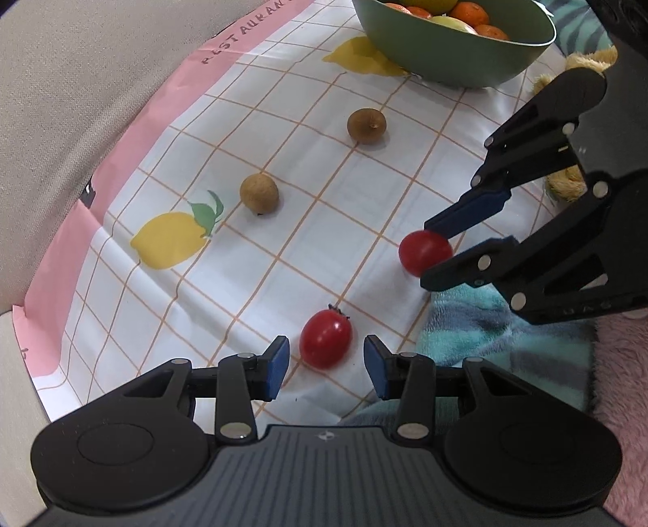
Using top-left origin pixel coordinates, which of the small brown fruit located at column 367, row 123 or the red tomato located at column 327, row 335 has the maximum vertical coordinate?
the red tomato

If objects in the photo were listed from top to bottom, which of the small brown fruit located at column 367, row 123 or the red tomato located at column 327, row 335 would come earlier?
the small brown fruit

If the green bowl located at column 435, row 52 were dragged vertically to the bottom of the photo, would the bottom-left quarter contain it?
no

